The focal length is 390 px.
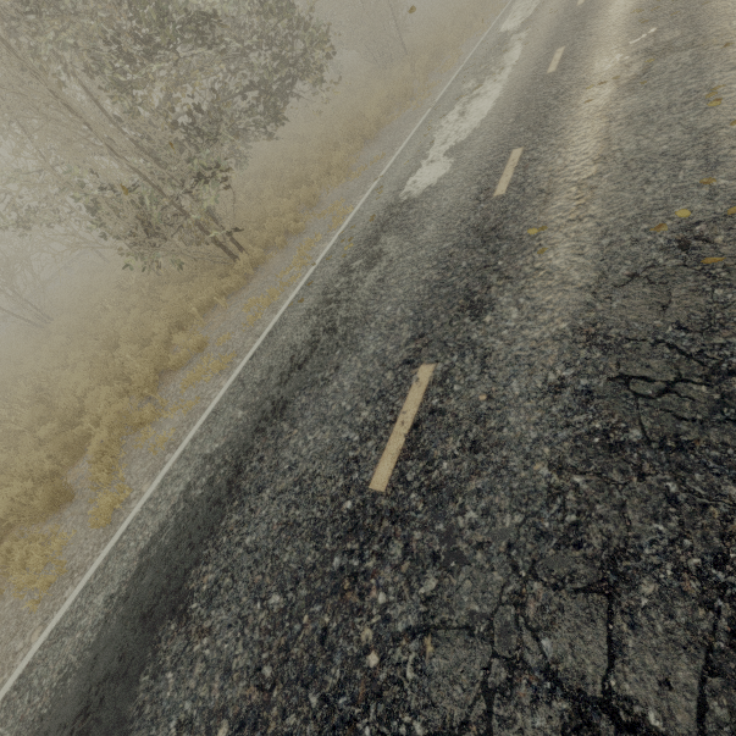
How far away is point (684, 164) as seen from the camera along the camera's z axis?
15.3 ft

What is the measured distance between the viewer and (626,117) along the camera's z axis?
594 centimetres

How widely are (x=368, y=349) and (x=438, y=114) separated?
918 centimetres

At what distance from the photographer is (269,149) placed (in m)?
21.4

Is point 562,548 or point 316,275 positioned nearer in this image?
point 562,548

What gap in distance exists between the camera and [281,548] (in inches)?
141

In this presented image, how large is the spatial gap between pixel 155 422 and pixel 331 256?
14.9 ft

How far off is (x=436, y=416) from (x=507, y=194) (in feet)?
13.4

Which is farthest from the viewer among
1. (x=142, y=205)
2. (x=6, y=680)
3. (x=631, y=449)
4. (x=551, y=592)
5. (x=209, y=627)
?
(x=142, y=205)

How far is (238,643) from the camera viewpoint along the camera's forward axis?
10.3 ft

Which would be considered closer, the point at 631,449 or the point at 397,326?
the point at 631,449

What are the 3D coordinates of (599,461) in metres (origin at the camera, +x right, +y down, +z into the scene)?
(1.68, 0.68, 2.84)

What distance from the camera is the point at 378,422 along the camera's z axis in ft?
13.3

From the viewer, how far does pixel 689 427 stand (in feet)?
9.01

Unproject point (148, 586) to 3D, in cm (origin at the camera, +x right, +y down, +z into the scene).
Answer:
(-234, 233, 408)

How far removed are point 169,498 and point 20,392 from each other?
33.3 feet

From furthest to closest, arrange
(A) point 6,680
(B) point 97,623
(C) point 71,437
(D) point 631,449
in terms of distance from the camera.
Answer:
(C) point 71,437
(A) point 6,680
(B) point 97,623
(D) point 631,449

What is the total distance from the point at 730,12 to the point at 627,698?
10206 mm

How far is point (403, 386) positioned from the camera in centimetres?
426

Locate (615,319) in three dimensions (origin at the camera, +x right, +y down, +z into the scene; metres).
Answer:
(2.26, -0.44, 3.62)

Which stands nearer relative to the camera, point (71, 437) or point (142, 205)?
point (71, 437)

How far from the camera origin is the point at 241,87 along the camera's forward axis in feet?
37.6

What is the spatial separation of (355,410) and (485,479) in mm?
1686
